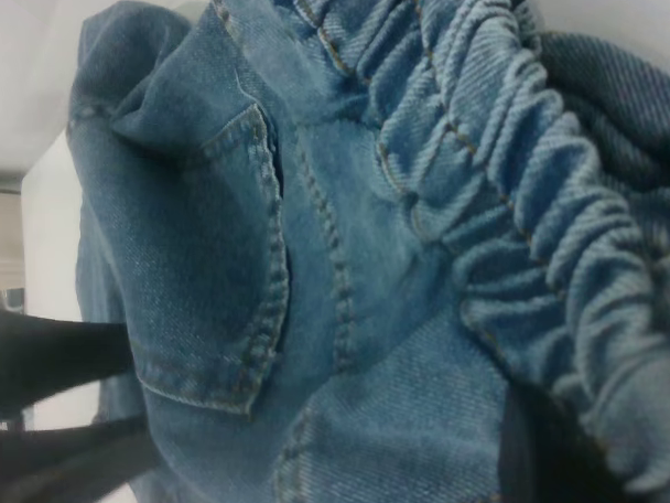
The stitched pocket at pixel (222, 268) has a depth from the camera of 24.0 cm.
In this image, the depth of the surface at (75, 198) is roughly 57.9 cm.
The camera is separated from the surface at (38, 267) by 75.5 cm.
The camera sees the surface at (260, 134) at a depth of 23.5 cm.
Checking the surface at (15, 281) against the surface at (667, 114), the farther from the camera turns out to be the surface at (15, 281).
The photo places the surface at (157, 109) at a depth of 25.8 cm.
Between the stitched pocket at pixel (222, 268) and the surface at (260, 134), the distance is 5.0 cm.
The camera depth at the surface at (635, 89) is 13.4 cm.
